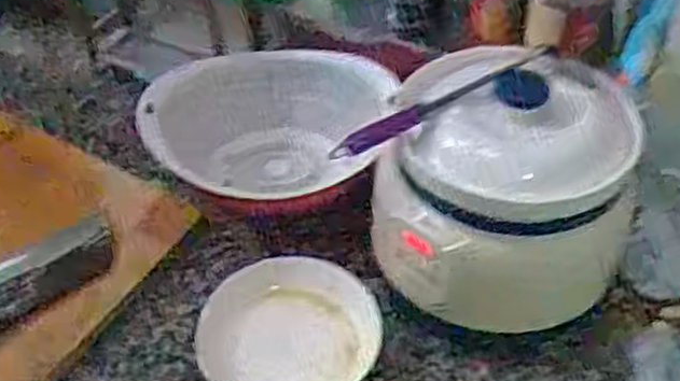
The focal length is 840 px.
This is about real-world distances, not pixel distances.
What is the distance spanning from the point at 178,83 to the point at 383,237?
1.351 feet

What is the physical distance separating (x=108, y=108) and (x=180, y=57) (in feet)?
0.420

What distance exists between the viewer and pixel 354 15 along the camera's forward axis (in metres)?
1.010

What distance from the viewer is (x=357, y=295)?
2.726 ft

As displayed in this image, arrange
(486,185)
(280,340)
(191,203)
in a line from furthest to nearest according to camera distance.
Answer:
(191,203) > (280,340) > (486,185)

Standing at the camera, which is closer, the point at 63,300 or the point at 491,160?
the point at 491,160

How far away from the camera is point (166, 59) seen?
110.6 cm

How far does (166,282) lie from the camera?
0.864m

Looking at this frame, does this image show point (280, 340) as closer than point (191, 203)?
Yes

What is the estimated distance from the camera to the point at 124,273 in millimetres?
869

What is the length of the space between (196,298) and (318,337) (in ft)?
0.440

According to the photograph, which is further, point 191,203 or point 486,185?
point 191,203

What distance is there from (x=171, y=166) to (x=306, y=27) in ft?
0.899

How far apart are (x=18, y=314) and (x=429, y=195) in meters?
0.429

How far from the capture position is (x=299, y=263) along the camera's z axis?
85.1 centimetres

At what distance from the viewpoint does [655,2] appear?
2.601 feet

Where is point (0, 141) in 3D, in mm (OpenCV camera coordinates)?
(-389, -56, 947)

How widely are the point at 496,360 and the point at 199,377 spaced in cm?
28.3

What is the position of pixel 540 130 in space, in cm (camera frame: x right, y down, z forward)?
(17.3, -5.1, 73.1)

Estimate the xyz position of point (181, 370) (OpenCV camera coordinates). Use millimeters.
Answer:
(-153, 174, 799)

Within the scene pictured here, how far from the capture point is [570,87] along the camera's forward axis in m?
0.763

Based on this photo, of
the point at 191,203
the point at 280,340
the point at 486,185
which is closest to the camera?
the point at 486,185

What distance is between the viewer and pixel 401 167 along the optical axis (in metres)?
0.759
